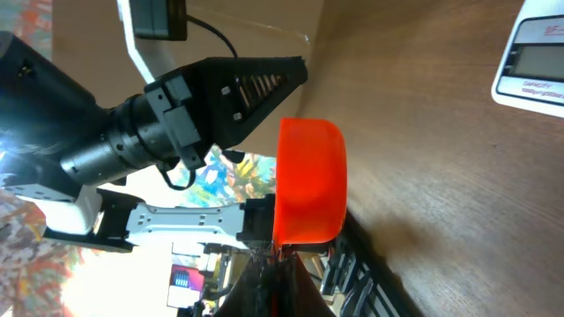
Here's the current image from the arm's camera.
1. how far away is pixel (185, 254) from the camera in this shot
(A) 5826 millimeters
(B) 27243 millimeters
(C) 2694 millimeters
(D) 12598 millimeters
C
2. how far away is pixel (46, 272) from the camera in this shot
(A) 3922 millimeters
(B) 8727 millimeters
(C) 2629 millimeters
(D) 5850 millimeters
C
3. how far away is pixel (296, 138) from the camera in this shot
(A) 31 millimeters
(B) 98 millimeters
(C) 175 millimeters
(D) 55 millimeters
B
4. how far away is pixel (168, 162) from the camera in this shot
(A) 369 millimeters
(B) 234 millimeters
B
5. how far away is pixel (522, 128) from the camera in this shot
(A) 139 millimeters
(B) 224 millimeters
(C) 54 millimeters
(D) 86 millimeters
B
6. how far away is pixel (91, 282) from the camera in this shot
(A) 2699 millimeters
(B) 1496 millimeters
A
